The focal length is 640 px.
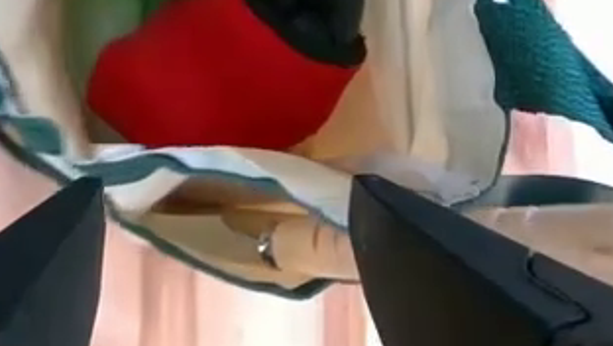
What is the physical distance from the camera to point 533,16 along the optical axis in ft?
0.534

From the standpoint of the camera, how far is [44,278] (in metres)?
0.070

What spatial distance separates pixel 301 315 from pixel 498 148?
15.3 cm

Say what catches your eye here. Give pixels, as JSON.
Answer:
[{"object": "wooden handle", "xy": [578, 240]}]

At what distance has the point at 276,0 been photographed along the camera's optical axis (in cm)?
18.1

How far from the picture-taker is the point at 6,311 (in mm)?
61

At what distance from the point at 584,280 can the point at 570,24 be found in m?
0.280

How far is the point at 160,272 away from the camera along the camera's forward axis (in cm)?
27.5

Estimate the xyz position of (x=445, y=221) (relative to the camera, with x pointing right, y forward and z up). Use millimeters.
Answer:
(18, 91, -6)

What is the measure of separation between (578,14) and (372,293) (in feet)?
0.889

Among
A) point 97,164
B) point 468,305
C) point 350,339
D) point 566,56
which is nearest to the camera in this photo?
point 468,305

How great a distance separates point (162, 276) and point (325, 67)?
0.435 ft

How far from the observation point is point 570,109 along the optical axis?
0.162 m

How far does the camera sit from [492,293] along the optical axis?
74 mm

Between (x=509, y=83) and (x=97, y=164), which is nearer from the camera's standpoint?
(x=97, y=164)

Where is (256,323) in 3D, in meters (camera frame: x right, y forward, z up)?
(-0.023, 0.287, -0.065)

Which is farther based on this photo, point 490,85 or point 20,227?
point 490,85

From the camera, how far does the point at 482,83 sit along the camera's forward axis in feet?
0.546
